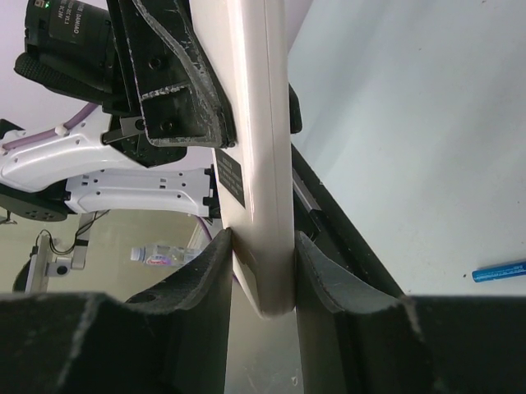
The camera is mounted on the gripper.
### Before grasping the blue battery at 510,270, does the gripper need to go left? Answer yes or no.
no

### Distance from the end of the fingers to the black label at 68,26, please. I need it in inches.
7.6in

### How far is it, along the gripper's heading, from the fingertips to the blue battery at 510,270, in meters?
0.035m

